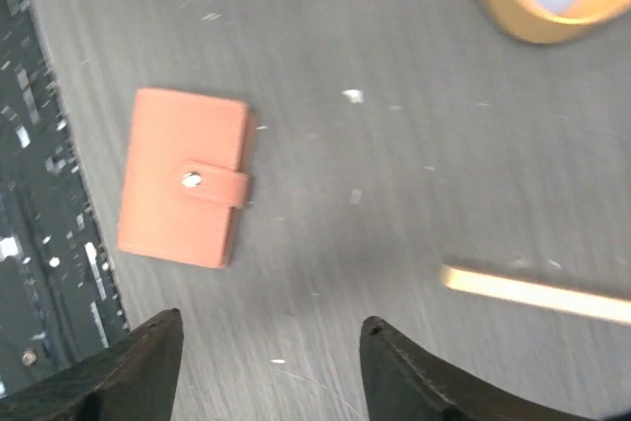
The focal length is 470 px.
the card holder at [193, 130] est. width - 78mm
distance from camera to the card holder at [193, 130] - 292mm
